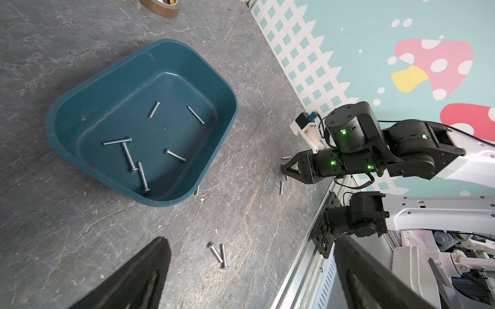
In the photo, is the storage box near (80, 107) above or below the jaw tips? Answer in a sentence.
In the photo, the storage box near (80, 107) is above the jaw tips.

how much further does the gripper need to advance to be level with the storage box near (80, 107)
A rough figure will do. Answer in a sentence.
The fingertips would draw even with the storage box near (80, 107) after a forward move of 13 centimetres.

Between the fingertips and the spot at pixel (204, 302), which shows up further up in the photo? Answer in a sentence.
In the photo, the fingertips appear further up.

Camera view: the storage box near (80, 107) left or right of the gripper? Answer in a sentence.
The side of the gripper that the storage box near (80, 107) is on is the left.

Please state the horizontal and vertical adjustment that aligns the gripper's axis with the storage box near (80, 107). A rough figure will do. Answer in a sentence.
To line the gripper up with the storage box near (80, 107) in its own frame, it should move 19 centimetres left and 4 centimetres up.

